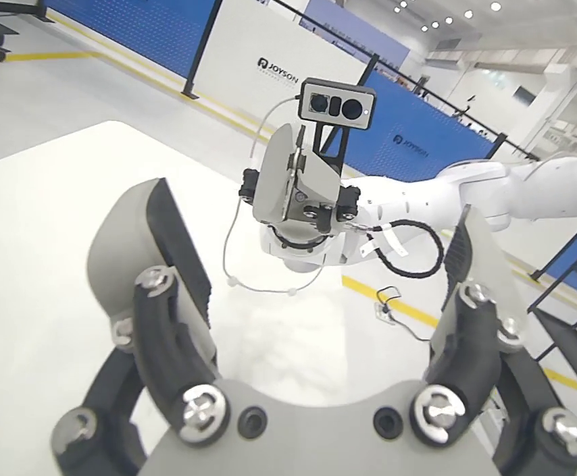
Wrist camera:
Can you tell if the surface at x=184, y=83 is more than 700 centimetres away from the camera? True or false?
False.
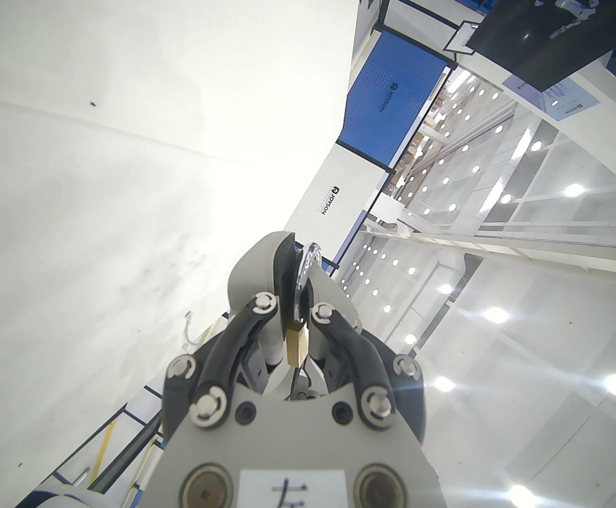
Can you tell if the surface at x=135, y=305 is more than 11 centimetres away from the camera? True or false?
True.
